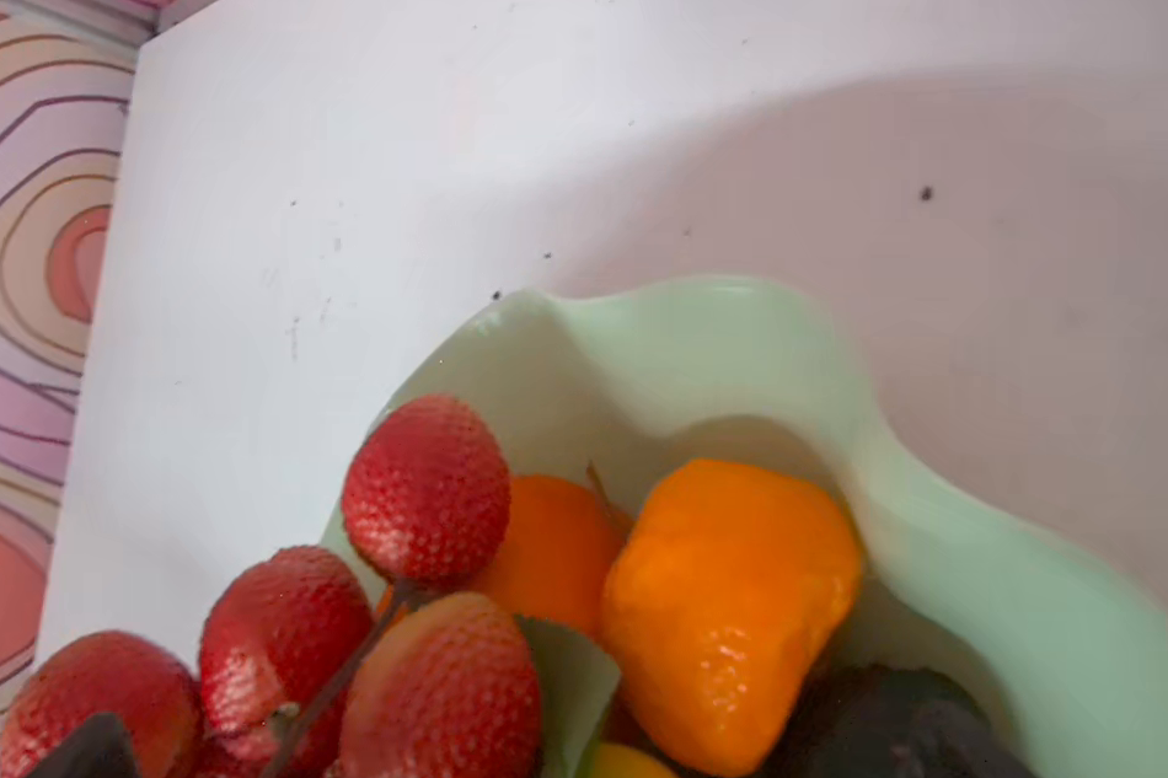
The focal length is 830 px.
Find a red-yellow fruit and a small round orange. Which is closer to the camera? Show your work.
Red-yellow fruit: pixel (403, 771), depth: about 13.7 cm
Small round orange: pixel (732, 586), depth: about 15.7 cm
Compare the depths: 13.7 < 15.7
Answer: red-yellow fruit
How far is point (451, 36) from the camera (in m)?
0.356
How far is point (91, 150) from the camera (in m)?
0.687
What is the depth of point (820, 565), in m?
0.159
